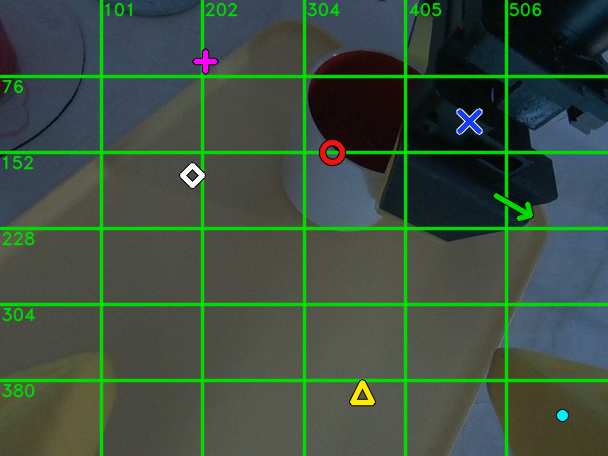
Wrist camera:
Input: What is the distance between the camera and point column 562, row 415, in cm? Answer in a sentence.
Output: In this image, the depth of point column 562, row 415 is roughly 6.9 cm.
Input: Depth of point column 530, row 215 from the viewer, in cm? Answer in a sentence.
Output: Looking through the camera, point column 530, row 215 is about 14.1 cm away.
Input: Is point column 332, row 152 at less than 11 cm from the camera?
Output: no
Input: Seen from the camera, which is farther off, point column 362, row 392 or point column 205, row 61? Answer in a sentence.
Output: When point column 362, row 392 and point column 205, row 61 are compared by camera distance, the farther is point column 205, row 61.
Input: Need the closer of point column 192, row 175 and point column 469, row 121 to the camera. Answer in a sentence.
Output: Of the two, point column 192, row 175 and point column 469, row 121, the one nearest the camera is point column 469, row 121.
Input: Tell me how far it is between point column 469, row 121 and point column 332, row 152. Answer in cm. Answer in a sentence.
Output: As the crow flies, point column 469, row 121 to point column 332, row 152 is 7.0 cm.
